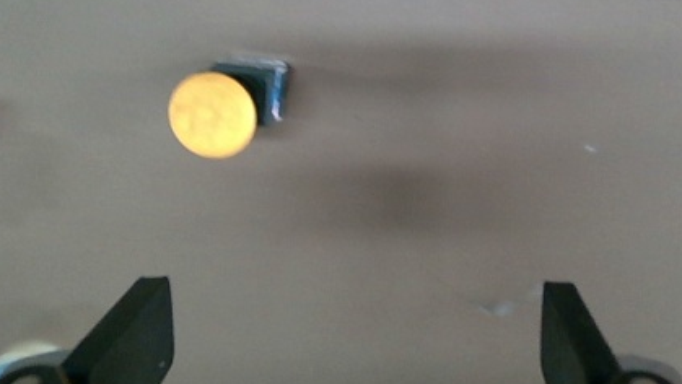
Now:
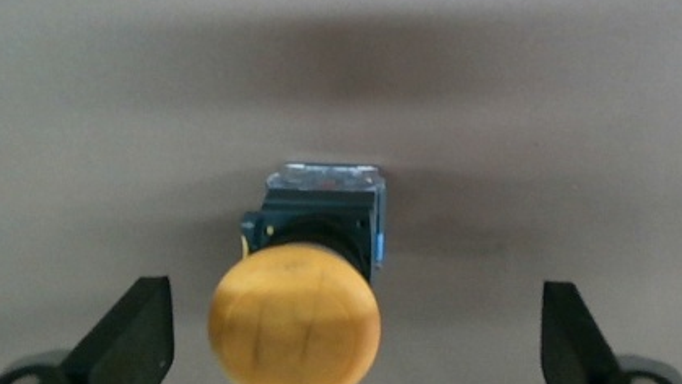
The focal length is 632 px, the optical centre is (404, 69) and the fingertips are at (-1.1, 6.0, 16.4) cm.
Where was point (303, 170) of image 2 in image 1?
[241, 59]
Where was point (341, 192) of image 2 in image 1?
[258, 68]
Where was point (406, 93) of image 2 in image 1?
[305, 19]
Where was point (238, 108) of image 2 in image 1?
[206, 20]
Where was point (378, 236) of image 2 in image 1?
[274, 95]
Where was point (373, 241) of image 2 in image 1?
[269, 95]
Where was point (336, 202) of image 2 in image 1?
[253, 71]
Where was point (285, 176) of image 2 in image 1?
[229, 60]
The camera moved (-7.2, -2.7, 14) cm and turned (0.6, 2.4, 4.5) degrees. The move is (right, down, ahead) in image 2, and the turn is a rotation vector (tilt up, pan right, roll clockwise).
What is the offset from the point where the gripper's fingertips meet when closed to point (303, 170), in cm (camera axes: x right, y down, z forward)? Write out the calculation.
In image 1: (241, 59)
Lens distortion: small
Corrected for the turn = (241, 59) rotated by (-0.6, -2.4, -4.5) degrees = (212, 80)
Parallax in x = 212 - 303 = -91 px
Pixels from centre = 212 - 404 = -192 px
Depth = (focal length * move right - pixels from centre * move ahead) / parallax = (632 * (-7.2) - (-192) * 14) / (-91) = (-4550.4 - (-2688)) / (-91) = -1862.4 / (-91) = 20.5 cm
Right of the camera = (x - centre x) * depth / focal length = (303 - 404) * 20.5 / 632 = -3.3 cm
Down from the camera = (y - centre y) * depth / focal length = (170 - 69) * 20.5 / 632 = 3.3 cm
From the fingertips = (right, down, depth) - fingertips = (-3.3, 3.3, 20.5) - (-1.1, 6.0, 16.4) = (-2.2, -2.7, 4.1) cm
Between the fingers? no
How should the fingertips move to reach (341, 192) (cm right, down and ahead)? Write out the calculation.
In image 1: (258, 68)
Lens distortion: small
Corrected for the turn = (258, 68) rotated by (-0.6, -2.4, -4.5) degrees = (230, 87)
Parallax in x = 230 - 341 = -111 px
Pixels from centre = 230 - 404 = -174 px
Depth = (focal length * move right - pixels from centre * move ahead) / parallax = (632 * (-7.2) - (-174) * 14) / (-111) = (-4550.4 - (-2436)) / (-111) = -2114.4 / (-111) = 19.0 cm
Right of the camera = (x - centre x) * depth / focal length = (341 - 404) * 19.0 / 632 = -1.9 cm
Down from the camera = (y - centre y) * depth / focal length = (192 - 69) * 19.0 / 632 = 3.7 cm
From the fingertips = (right, down, depth) - fingertips = (-1.9, 3.7, 19.0) - (-1.1, 6.0, 16.4) = (-0.8, -2.3, 2.6) cm
Between the fingers? no
